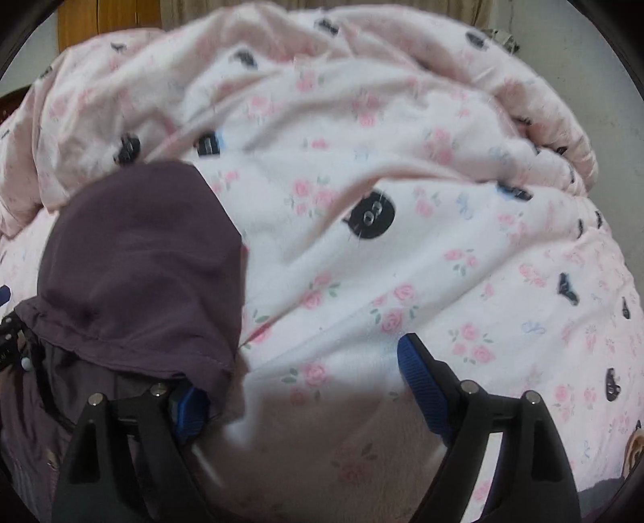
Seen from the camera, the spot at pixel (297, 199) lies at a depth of 13.7 centimeters.
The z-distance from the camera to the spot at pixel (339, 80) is 14.3 centimeters.
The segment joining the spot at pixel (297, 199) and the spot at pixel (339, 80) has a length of 10.5 centimeters.
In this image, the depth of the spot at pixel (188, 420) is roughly 6.6 centimeters.
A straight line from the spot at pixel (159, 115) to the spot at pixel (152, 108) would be 1.0 centimeters long.
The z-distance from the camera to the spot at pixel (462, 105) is 14.4 centimeters.
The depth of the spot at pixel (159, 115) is 14.7 centimeters.
